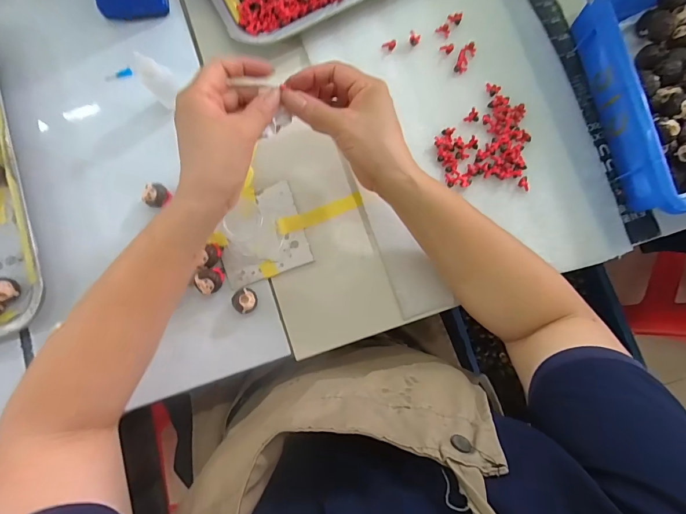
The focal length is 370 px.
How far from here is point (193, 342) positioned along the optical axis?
364mm

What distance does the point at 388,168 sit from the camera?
0.293 m

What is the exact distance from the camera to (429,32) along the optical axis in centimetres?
40.8

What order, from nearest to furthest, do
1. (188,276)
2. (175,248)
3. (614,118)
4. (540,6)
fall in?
(175,248) → (188,276) → (614,118) → (540,6)

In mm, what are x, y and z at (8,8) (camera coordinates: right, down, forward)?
(-393, -292, 429)

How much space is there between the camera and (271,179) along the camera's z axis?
391 mm

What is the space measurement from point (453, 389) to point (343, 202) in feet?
0.691

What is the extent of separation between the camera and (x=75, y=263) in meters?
0.383

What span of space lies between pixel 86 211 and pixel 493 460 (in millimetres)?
441

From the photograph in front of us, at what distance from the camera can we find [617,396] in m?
0.234

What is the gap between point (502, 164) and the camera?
1.253 feet

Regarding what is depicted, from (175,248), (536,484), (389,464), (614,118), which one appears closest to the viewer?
(536,484)

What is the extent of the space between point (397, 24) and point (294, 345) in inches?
14.49

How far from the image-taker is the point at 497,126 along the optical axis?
0.388 m

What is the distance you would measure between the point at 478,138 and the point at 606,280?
0.751 metres

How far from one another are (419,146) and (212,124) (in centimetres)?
21.9

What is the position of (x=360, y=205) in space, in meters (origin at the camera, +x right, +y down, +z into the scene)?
(0.019, -0.054, 0.387)

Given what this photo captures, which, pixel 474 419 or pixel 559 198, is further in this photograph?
pixel 559 198

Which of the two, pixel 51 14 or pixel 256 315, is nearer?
pixel 256 315

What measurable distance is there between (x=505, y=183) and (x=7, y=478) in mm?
459

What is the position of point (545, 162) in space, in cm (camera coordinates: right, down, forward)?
(21.3, -9.9, 38.4)

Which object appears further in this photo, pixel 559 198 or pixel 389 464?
pixel 559 198

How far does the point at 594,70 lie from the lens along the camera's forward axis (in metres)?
0.385
